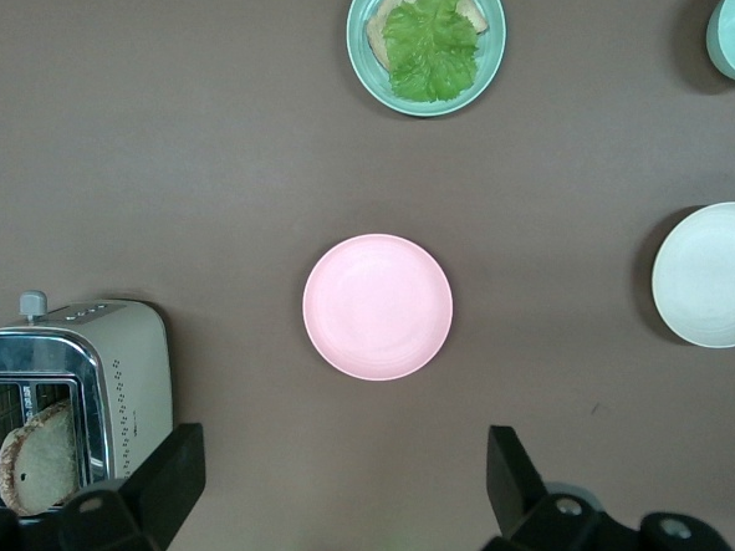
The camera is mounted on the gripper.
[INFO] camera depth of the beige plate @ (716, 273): 644 mm
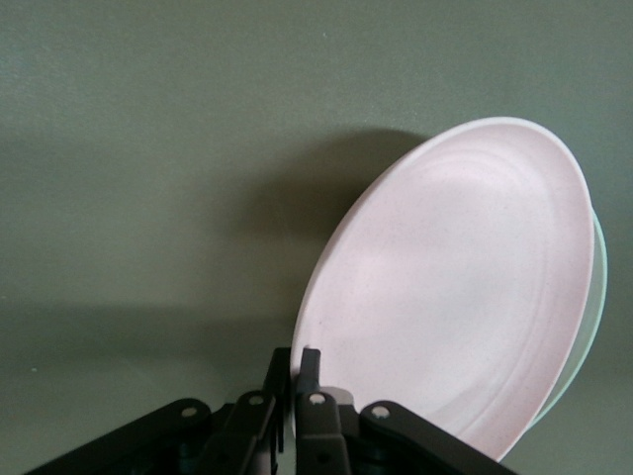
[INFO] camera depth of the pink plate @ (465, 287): 211 mm
